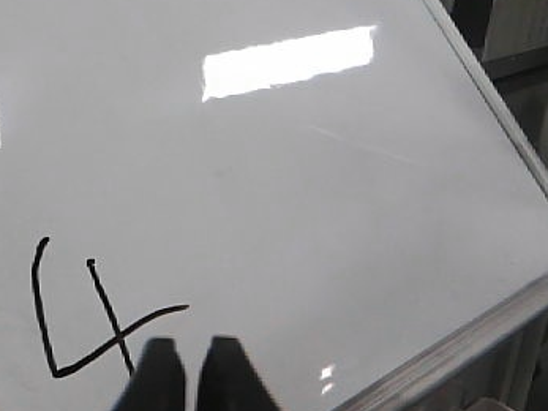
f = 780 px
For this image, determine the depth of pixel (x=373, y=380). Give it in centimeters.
41.6
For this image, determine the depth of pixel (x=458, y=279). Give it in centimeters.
50.8
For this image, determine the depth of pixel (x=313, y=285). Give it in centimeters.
41.7
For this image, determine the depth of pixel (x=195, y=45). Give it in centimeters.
44.0
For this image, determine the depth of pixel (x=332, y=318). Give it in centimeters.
41.6
